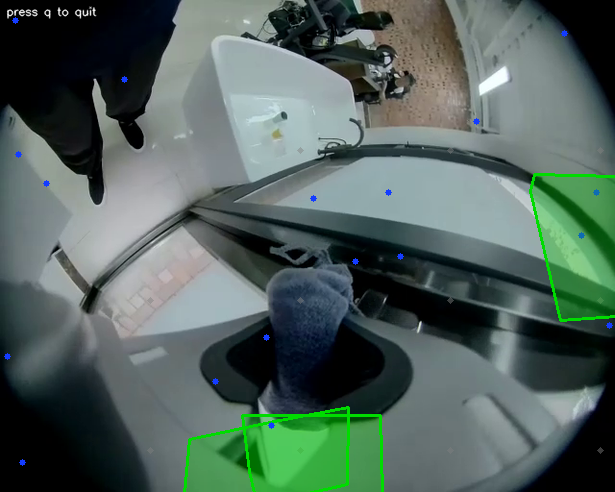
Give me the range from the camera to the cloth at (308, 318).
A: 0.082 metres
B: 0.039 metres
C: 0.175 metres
A
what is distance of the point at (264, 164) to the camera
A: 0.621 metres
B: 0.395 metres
A
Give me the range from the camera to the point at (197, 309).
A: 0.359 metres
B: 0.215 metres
B
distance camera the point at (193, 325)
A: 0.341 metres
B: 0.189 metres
B
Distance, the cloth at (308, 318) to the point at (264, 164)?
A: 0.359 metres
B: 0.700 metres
B
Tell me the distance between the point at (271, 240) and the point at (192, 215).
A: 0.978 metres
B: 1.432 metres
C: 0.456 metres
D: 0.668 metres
D
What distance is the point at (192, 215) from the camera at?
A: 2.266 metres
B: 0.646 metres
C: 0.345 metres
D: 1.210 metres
B
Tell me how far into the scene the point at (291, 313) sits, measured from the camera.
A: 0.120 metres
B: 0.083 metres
B
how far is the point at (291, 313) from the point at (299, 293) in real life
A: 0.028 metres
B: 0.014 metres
B
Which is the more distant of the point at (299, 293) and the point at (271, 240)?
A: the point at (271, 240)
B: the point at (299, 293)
A
